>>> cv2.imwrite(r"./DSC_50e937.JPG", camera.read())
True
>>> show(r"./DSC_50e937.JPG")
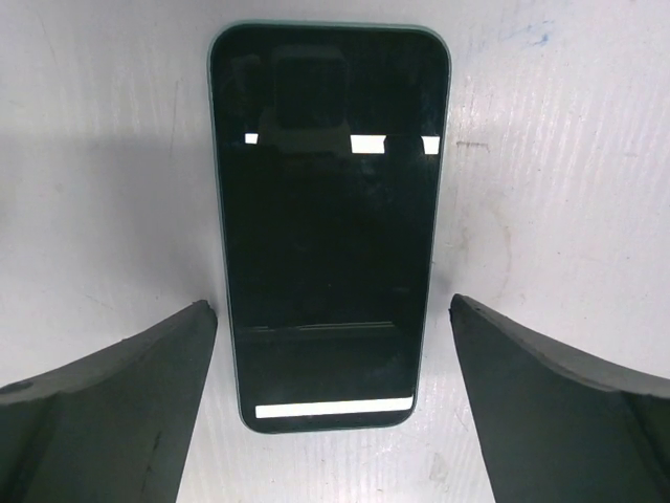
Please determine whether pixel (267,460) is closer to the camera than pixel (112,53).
no
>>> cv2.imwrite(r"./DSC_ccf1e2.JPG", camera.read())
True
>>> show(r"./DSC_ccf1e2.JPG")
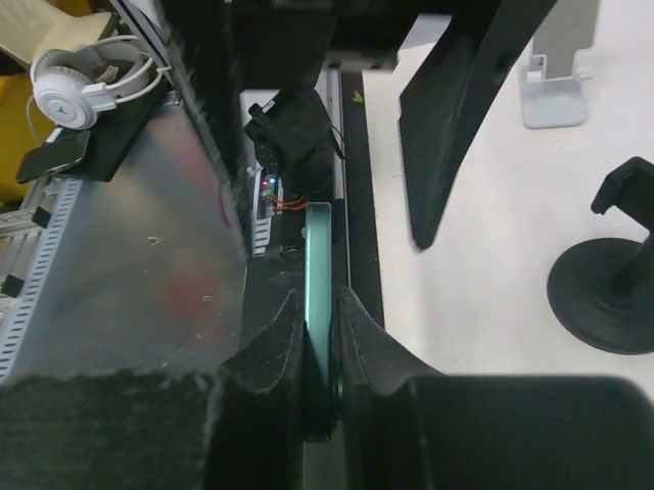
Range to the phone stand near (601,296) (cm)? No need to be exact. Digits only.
36
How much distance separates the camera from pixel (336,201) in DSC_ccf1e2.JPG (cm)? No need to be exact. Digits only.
51
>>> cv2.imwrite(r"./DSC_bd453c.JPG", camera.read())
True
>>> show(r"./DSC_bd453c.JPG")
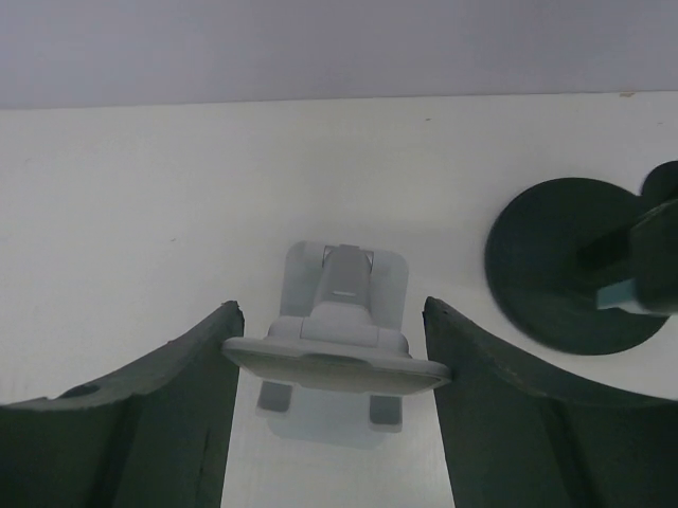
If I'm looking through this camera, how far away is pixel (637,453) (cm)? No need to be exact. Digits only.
5
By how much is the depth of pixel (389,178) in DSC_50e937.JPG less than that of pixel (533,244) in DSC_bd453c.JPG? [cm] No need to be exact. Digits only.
12
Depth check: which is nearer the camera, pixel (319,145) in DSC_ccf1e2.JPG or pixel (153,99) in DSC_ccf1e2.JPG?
pixel (319,145) in DSC_ccf1e2.JPG
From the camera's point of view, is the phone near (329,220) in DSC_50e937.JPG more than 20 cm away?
no
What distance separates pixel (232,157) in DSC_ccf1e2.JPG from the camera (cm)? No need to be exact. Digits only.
14
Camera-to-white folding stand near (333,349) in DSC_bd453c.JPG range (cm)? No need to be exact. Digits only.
10
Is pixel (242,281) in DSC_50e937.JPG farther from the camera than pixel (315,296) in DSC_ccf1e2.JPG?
yes
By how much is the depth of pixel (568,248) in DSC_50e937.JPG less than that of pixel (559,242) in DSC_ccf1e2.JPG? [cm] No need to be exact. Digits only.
25
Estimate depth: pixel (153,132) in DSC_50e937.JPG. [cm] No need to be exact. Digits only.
13
